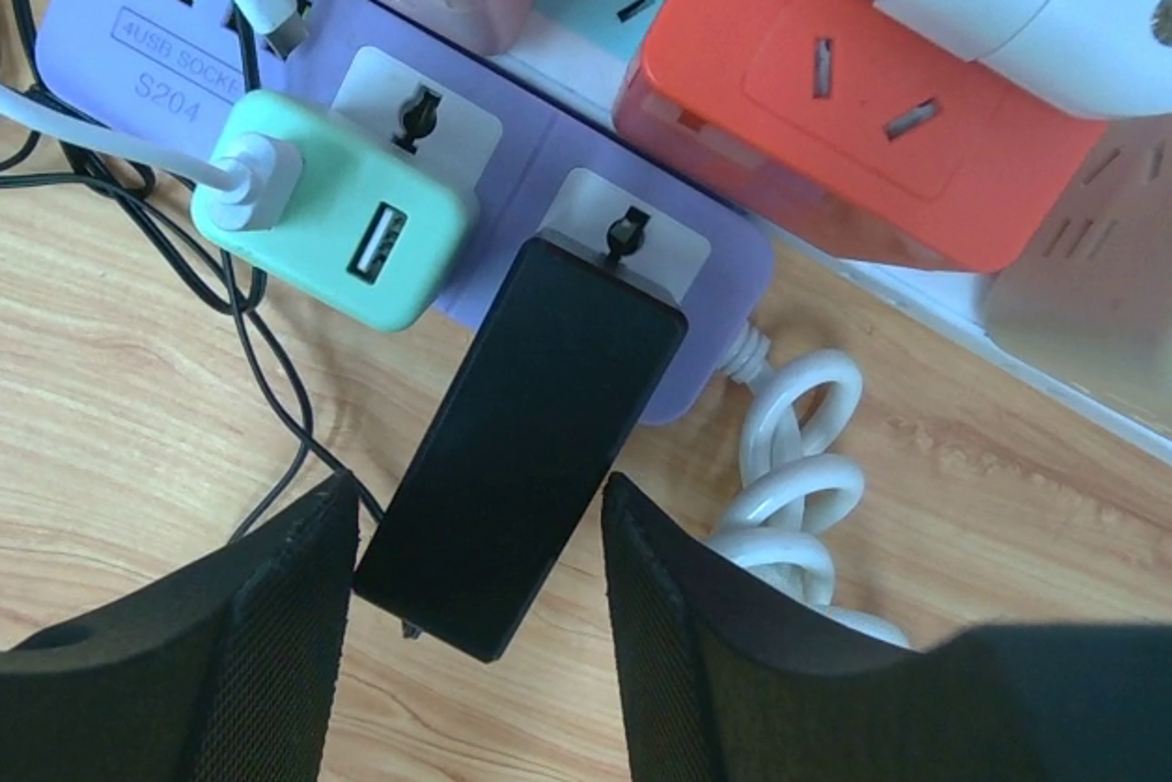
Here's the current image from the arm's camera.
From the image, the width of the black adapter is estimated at 29 millimetres.
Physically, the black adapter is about 70 millimetres in length.
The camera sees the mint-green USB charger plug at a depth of 125 millimetres.
